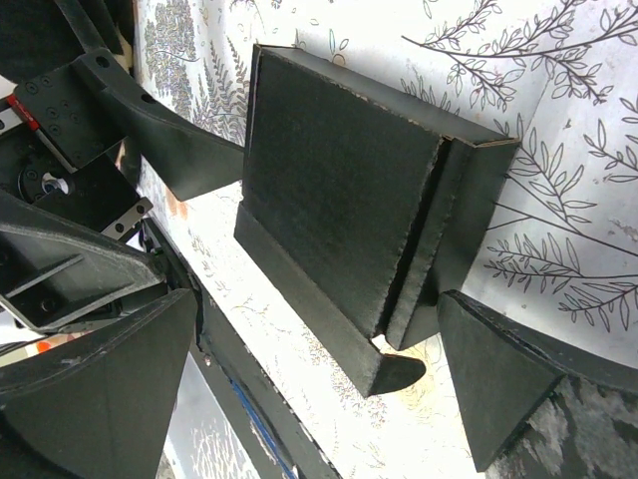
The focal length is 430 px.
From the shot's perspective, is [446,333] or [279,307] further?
[279,307]

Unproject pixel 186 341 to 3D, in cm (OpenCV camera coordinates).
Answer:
(-4.3, 3.4, 14.1)

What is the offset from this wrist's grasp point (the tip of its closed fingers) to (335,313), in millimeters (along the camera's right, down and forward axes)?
(8, 11, 30)

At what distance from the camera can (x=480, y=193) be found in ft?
0.438

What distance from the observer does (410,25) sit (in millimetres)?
158

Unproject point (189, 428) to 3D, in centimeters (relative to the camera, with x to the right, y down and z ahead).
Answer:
(-18.4, 26.9, 60.7)

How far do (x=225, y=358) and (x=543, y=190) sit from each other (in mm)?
349

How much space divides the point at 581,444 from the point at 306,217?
0.135 meters

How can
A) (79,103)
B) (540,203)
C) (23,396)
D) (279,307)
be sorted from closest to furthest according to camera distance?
1. (23,396)
2. (540,203)
3. (79,103)
4. (279,307)

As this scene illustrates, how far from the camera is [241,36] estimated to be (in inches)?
10.51

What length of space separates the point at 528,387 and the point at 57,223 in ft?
0.601

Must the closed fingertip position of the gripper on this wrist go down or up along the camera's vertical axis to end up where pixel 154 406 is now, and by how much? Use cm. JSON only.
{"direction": "down", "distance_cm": 2.4}

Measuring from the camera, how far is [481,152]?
124 millimetres

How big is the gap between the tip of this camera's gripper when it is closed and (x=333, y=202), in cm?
4.1

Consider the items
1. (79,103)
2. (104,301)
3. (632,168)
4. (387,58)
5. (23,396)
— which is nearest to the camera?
(23,396)

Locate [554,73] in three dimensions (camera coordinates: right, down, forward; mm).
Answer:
(65, -46, 119)

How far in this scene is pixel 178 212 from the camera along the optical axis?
45.4cm

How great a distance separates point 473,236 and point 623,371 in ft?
0.231

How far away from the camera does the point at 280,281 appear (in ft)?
0.702

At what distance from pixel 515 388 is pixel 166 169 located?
0.237m

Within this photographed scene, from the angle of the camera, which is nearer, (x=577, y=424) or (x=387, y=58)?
(x=577, y=424)

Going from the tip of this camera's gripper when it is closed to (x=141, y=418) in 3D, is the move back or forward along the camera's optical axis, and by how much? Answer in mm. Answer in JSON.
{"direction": "back", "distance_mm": 45}

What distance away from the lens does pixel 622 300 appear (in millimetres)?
115

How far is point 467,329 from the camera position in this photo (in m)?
0.120

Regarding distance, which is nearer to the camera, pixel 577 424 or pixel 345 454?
pixel 577 424

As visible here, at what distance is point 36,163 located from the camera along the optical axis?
237 millimetres

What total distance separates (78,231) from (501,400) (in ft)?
0.556
